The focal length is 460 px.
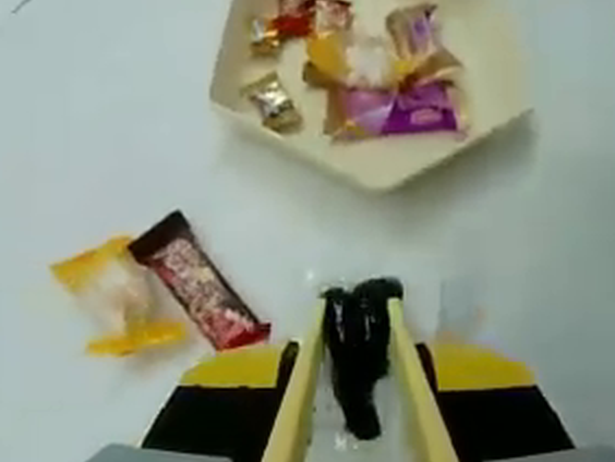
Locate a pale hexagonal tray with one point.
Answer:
(480, 120)

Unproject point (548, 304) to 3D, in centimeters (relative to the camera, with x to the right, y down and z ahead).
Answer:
(13.3, 4.6, 23.2)

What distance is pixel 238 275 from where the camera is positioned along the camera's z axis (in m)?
0.247

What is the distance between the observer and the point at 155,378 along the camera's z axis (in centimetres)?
22.4

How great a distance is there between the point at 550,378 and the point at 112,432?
0.231 metres

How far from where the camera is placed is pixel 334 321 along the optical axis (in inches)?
5.37

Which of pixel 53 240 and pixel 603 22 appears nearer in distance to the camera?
pixel 53 240

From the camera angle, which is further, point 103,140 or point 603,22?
point 603,22

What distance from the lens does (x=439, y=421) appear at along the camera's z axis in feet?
0.248

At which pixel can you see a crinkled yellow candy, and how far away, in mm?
(110, 295), 227 mm

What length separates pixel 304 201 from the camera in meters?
0.265

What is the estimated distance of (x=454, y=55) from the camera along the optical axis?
303mm

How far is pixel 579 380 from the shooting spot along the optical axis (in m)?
0.213

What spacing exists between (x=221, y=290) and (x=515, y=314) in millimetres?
156

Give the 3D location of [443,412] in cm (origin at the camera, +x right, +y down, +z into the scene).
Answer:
(2.4, 3.4, 7.8)

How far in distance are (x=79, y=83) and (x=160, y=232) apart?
158mm

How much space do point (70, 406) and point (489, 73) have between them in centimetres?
33.6

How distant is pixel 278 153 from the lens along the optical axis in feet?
0.913

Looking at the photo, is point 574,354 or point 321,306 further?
point 574,354
